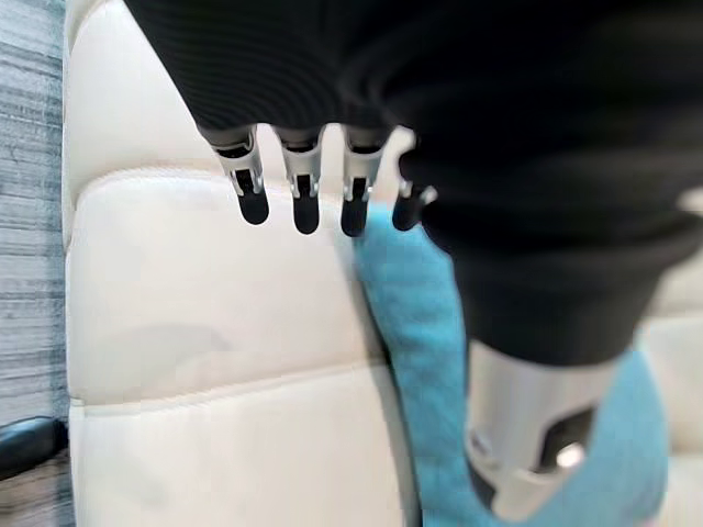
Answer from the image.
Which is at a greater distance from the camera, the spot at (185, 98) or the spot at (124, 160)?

spot at (124, 160)

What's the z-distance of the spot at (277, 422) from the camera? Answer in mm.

272

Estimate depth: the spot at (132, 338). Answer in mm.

250

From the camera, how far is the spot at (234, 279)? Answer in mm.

276

